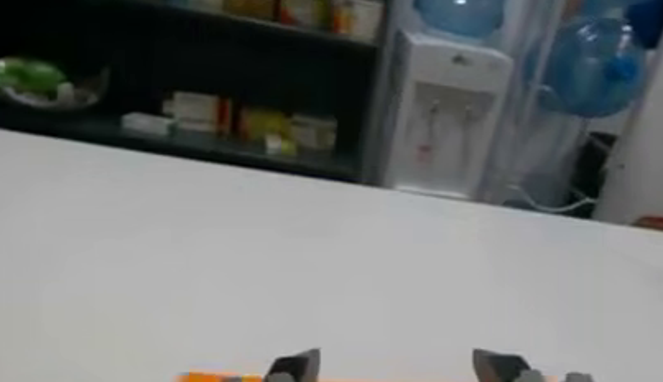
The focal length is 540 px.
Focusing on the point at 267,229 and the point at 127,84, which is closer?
the point at 267,229

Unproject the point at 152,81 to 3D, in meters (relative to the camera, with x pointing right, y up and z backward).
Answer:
(-0.589, 0.357, -1.879)

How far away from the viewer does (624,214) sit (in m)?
2.119

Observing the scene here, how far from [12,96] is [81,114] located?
0.191 metres

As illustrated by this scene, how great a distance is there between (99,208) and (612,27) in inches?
59.61

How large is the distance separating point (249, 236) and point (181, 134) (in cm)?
128.3

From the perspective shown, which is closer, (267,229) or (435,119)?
(267,229)

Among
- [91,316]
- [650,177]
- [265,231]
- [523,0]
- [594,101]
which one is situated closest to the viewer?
[91,316]

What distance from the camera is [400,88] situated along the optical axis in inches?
61.64

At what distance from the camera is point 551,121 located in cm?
196.0

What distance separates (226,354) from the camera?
386mm

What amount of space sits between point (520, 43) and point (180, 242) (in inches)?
63.12

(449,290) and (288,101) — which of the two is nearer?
(449,290)

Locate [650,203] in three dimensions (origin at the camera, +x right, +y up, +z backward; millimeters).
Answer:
(1304, -48, -2099)

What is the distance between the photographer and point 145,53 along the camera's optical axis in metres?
1.843

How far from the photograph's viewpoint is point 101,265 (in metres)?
0.468

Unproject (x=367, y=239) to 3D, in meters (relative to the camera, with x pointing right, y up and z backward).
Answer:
(0.039, -0.053, -0.578)

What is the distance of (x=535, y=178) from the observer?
80.38 inches

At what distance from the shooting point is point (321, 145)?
184.3 centimetres

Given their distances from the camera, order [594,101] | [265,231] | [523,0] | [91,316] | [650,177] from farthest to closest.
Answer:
[650,177]
[523,0]
[594,101]
[265,231]
[91,316]

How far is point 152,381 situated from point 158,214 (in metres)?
0.237

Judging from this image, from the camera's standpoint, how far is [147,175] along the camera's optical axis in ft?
2.117

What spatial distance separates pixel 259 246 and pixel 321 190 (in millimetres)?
169
